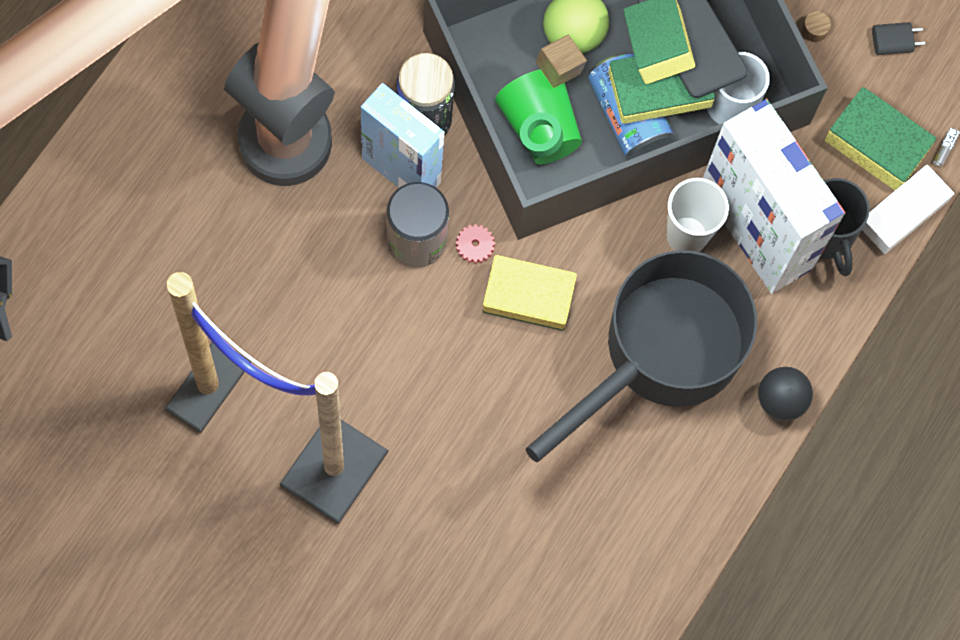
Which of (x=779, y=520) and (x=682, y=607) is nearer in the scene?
(x=682, y=607)

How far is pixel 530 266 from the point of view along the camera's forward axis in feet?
9.15

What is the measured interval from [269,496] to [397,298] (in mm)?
288

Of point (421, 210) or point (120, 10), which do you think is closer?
point (120, 10)

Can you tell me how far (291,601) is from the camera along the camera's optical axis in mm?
2694

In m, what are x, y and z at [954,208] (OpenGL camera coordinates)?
(0.777, 0.183, -3.777)

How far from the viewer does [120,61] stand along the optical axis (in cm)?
287.9

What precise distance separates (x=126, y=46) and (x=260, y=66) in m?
0.34

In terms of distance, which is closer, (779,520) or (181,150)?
(181,150)

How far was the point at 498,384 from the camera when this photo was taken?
2.78m

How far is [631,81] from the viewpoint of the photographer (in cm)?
278.7

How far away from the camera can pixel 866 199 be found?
277.7cm

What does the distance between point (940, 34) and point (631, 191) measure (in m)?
0.46

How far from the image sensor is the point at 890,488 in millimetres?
3637

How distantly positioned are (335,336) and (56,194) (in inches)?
15.25

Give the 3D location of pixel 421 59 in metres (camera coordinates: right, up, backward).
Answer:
(-0.070, 0.310, -2.747)

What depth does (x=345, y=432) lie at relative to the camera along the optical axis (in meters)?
2.74
